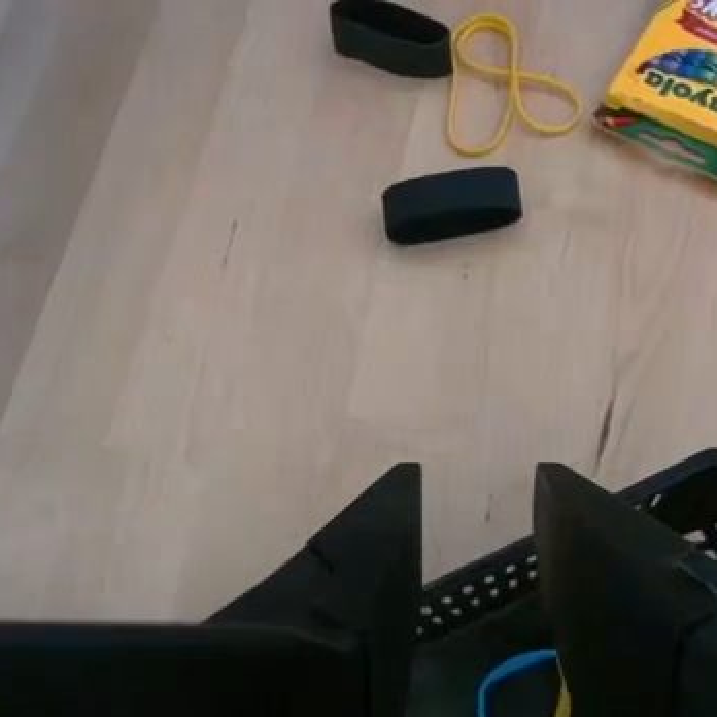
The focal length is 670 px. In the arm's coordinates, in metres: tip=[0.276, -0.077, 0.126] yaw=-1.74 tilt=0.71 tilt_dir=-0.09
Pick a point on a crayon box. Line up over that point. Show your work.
Crayon box: pixel (711, 81)
Going straight down, the gripper lands at: (470, 564)
Error right in the picture ≈ 0.105 m
Error up in the picture ≈ 0.190 m
Picture right, in the arm's axes = (cos(yaw), sin(yaw)) = (cos(-1.74), sin(-1.74)) = (-0.168, -0.986)
Picture up, in the arm's axes = (-sin(yaw), cos(yaw)) = (0.986, -0.168)
Move = error right * picture right + error up * picture up = 0.105 * (-0.168, -0.986) + 0.190 * (0.986, -0.168) = (0.170, -0.135) m
New position = tip + move = (0.276, -0.077) + (0.170, -0.135) = (0.446, -0.212) m
Length of the move = sqrt(0.170^2 + (-0.135)^2) = 0.217 m
Already lined up (within 0.02 m)? 0.217 >= 0.02, so no
